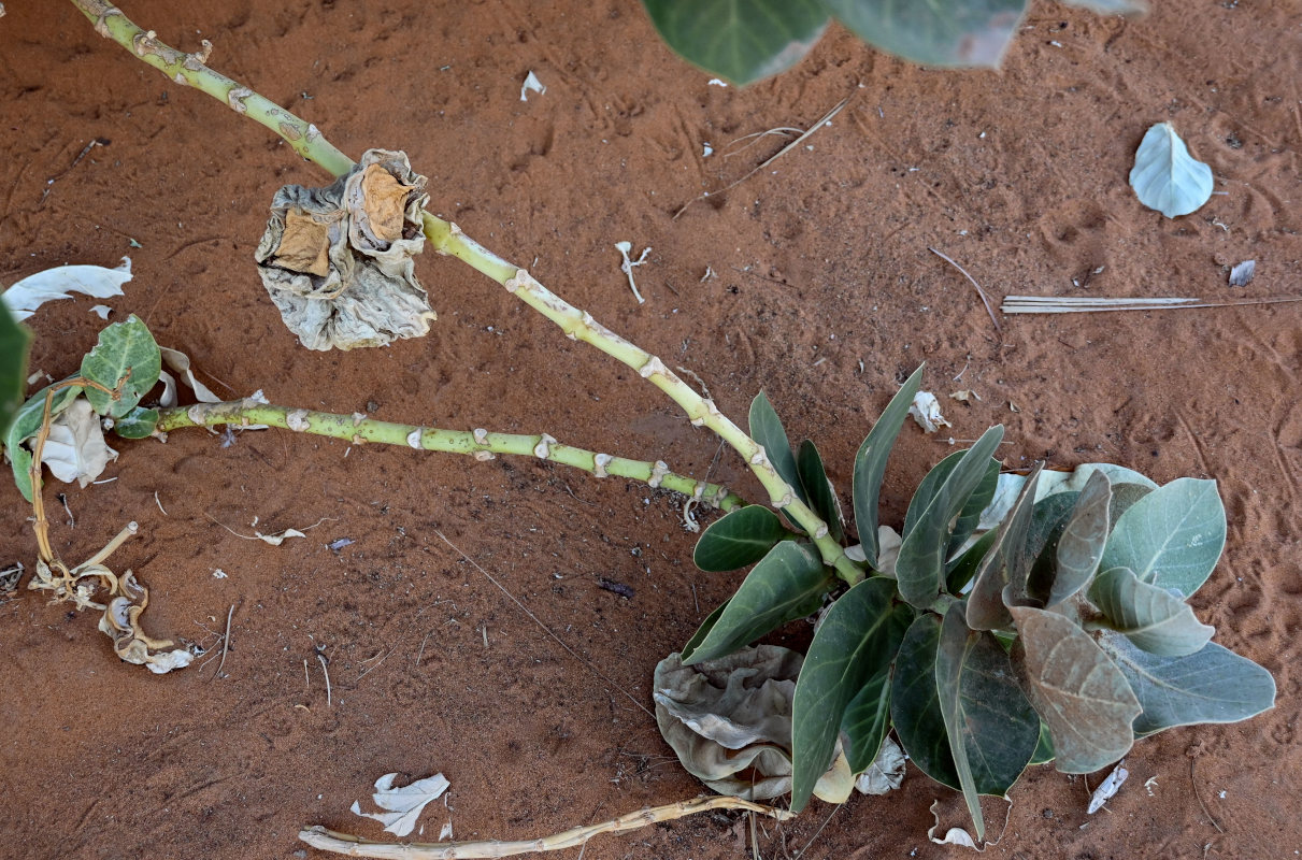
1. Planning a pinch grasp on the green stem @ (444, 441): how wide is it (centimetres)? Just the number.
1.3
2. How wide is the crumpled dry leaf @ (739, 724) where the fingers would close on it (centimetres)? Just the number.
10.5
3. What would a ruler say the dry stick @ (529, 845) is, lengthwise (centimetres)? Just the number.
31.9
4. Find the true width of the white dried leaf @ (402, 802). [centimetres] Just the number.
4.1
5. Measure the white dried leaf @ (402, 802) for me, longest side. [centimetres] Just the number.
6.6
